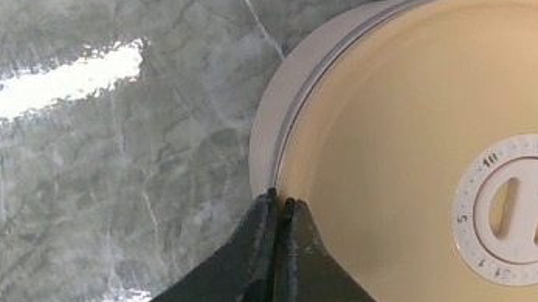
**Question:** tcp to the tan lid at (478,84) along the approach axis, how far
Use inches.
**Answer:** 1.1 inches

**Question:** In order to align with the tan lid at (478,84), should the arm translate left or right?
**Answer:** right

